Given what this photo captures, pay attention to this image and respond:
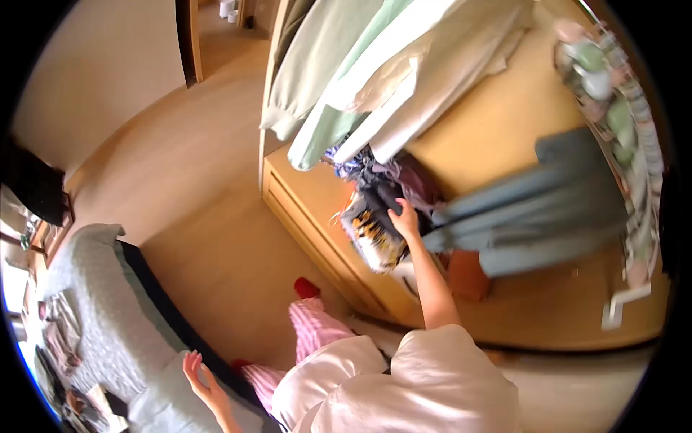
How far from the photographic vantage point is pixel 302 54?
34.0cm

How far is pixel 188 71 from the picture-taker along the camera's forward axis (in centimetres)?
113.3

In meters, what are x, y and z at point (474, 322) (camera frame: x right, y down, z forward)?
(0.412, 0.300, 0.524)

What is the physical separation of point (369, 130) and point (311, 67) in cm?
19.7

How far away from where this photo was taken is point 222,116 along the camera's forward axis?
49.41 inches

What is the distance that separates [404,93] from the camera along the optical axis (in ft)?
1.091

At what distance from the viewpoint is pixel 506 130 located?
48.6 centimetres

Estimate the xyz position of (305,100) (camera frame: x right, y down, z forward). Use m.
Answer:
(-0.072, -0.278, 0.453)

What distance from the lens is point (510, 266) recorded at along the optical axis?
349 millimetres

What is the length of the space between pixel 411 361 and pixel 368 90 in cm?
41.3

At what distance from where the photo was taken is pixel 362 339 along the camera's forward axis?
509 mm

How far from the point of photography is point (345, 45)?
31.2 centimetres

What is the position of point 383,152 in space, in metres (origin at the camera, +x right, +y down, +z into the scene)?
(0.152, -0.230, 0.699)

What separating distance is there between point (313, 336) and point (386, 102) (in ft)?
2.038

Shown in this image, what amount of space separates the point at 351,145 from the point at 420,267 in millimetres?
356

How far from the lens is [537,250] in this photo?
0.321 metres
